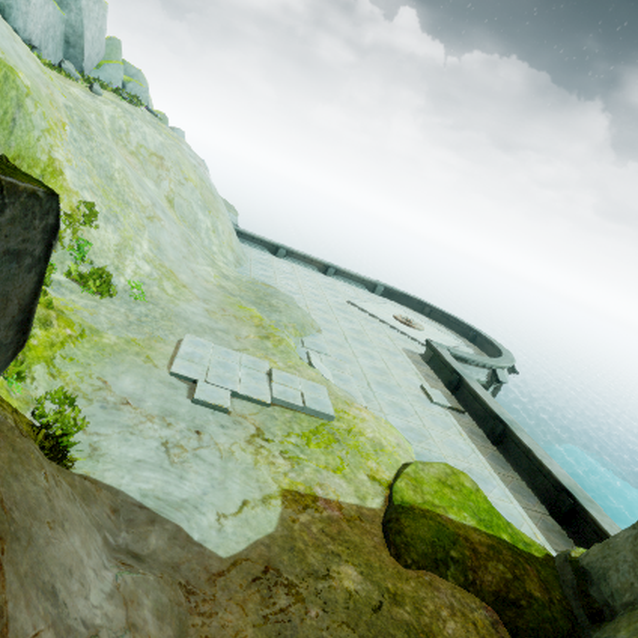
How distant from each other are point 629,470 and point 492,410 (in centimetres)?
8350

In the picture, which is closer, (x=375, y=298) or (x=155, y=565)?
(x=155, y=565)

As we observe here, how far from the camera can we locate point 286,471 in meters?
8.89

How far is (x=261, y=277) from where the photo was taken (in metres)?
25.3

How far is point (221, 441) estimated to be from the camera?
351 inches

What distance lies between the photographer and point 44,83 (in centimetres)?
1475

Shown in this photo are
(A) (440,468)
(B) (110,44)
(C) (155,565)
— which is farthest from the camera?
(B) (110,44)

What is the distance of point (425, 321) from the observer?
3263 cm

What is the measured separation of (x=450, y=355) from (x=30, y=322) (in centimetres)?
2085

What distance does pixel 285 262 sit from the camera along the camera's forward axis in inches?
1266

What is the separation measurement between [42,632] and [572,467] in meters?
65.5

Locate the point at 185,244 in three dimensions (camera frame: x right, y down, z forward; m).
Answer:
(-5.44, -2.99, 19.06)

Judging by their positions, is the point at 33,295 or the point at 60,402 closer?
the point at 33,295

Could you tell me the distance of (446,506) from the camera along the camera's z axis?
31.1ft

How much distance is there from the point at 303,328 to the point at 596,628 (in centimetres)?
1273

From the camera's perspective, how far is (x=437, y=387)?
19920 millimetres

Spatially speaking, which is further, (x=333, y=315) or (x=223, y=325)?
(x=333, y=315)

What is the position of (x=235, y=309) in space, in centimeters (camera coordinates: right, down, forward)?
(-300, -33, 1673)

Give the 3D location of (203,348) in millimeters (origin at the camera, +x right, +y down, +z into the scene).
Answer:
(-3001, 763, 12129)

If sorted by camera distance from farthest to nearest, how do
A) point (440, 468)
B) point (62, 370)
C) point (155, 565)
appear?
point (440, 468) > point (62, 370) > point (155, 565)

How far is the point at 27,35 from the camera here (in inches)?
836

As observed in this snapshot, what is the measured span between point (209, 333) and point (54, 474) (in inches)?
373

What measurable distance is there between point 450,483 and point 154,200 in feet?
49.1
